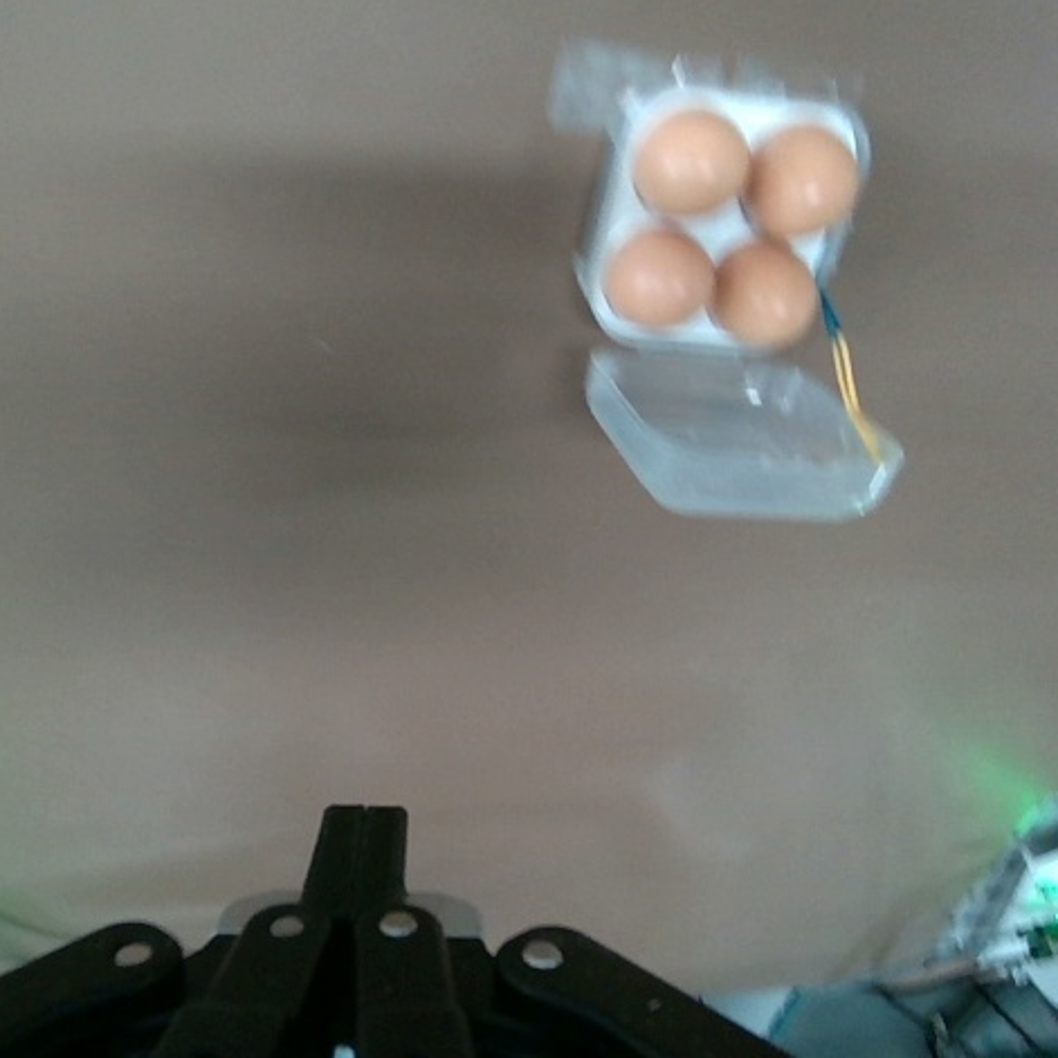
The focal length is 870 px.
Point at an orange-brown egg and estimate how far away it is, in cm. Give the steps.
Location: (692, 160)
Opposite edges: (634, 161), (749, 161)
Apparent size = 749 - 634 = 115 px
Actual size: about 4.3 cm
Distance = focal length * actual size / apparent size = 870 * 4.3 / 115 = 32.5 cm
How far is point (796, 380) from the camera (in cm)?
38.2
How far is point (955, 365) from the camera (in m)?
0.443
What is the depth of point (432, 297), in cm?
39.1
